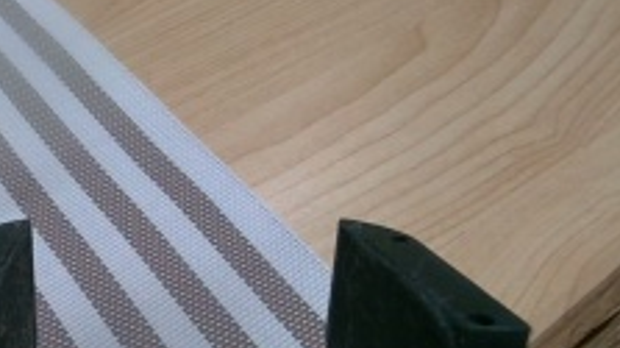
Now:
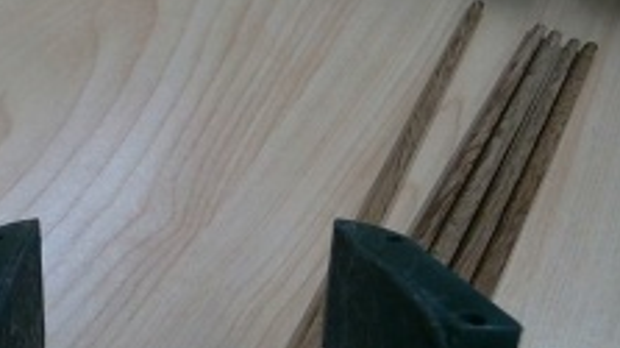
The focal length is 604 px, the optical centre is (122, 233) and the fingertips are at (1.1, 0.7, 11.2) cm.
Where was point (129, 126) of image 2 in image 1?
[522, 66]
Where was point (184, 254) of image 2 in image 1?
[560, 162]
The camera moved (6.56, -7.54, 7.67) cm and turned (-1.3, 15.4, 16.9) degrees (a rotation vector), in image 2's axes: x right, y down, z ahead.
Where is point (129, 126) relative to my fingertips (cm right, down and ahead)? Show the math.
Match in image 1: (522, 66)
Lens distortion: small
Corrected for the turn = (522, 66) rotated by (1.3, -15.4, -16.9) degrees = (266, -4)
Parallax in x = 266 - 129 = 137 px
Pixels from centre = 266 - 122 = 144 px
Depth = (focal length × move right - pixels from centre × move ahead) / parallax = (604 × 6.56 - 144 × 7.67) / 137 = (3962.24 - 1104.48) / 137 = 2857.76 / 137 = 20.9 cm
Right of the camera = (x - centre x) × depth / focal length = (129 - 122) × 20.9 / 604 = 0.2 cm
Down from the camera = (y - centre y) × depth / focal length = (126 - 233) × 20.9 / 604 = -3.7 cm
Offset = (right, down, depth) - fingertips = (0.2, -3.7, 20.9) - (1.1, 0.7, 11.2) = (-0.9, -4.4, 9.7) cm
Between the fingers? no
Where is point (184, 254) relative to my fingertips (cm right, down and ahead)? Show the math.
Match in image 1: (560, 162)
Lens distortion: small
Corrected for the turn = (560, 162) rotated by (1.3, -15.4, -16.9) degrees = (317, 72)
Parallax in y = 72 - 254 = -182 px
Pixels from centre = 72 - 233 = -161 px
Depth = (focal length × move down - pixels from centre × move ahead) / parallax = (604 × (-7.54) - (-161) × 7.67) / (-182) = (-4554.16 - (-1234.87)) / (-182) = -3319.29 / (-182) = 18.2 cm
Right of the camera = (x - centre x) × depth / focal length = (184 - 122) × 18.2 / 604 = 1.9 cm
Down from the camera = (y - centre y) × depth / focal length = (254 - 233) × 18.2 / 604 = 0.6 cm
Offset = (right, down, depth) - fingertips = (1.9, 0.6, 18.2) - (1.1, 0.7, 11.2) = (0.8, -0.1, 7.0) cm
Between the fingers? no
